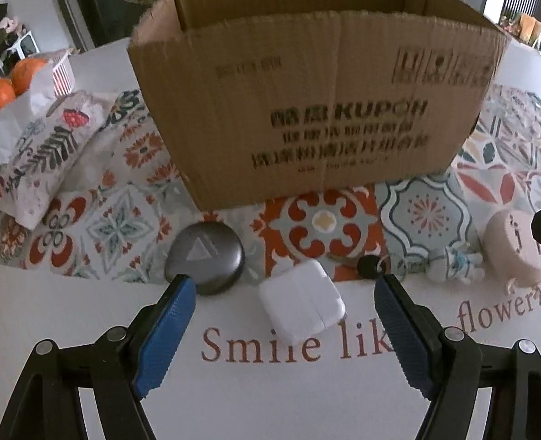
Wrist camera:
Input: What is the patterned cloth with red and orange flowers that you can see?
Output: A floral table runner
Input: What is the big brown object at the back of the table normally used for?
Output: Storing or shipping things
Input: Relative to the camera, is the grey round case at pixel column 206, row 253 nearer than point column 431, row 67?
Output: no
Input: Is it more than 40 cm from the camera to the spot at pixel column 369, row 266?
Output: no
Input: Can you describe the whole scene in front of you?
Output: I see a pale table with a flowery cloth across it and an open cardboard box standing towards the back. Several small items are spread out in front of the box, including a black disc, a white rounded block and a pinkish round object at the right edge. My two black gripper fingers reach in from the bottom.
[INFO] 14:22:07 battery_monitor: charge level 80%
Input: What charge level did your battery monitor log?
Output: My battery monitor logged a charge level of 80%.
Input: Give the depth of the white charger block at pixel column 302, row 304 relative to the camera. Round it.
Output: 16 cm
